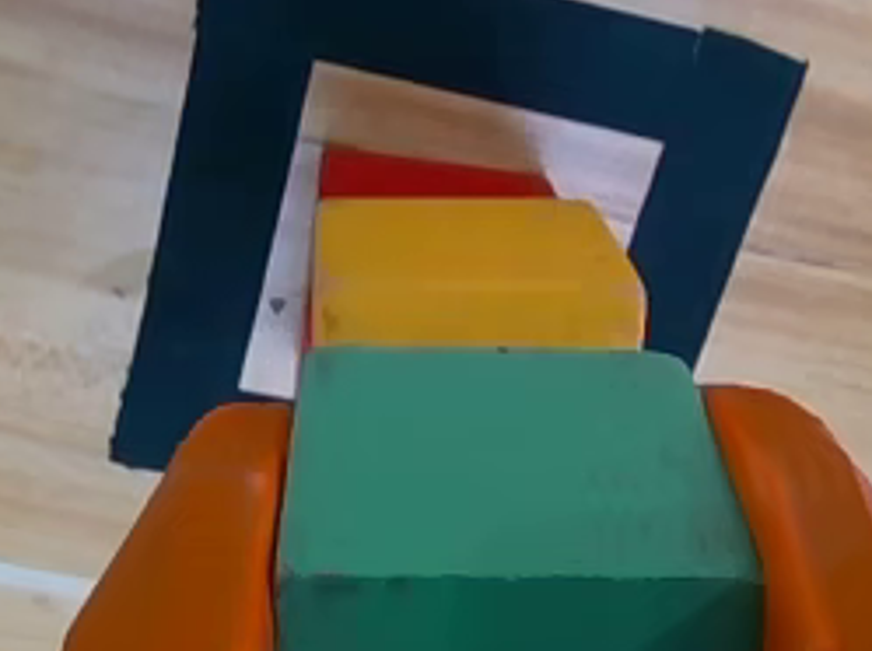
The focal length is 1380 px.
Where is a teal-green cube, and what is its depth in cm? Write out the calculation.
Location: (520, 579)
Endpoints: (278, 577), (758, 577)
Span in the image = 758 - 278 = 480 px
Actual span: about 3.9 cm
Depth = focal length * actual span / span in the image = 1380 * 3.9 / 480 = 11.2 cm
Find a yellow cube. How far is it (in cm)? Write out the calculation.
Location: (407, 271)
Endpoints: (313, 274), (635, 274)
Span in the image = 635 - 313 = 322 px
Actual span: about 3.8 cm
Depth = focal length * actual span / span in the image = 1380 * 3.8 / 322 = 16.3 cm
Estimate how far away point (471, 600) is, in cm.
11.3
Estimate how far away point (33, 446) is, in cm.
25.8
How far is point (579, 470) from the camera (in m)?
0.12
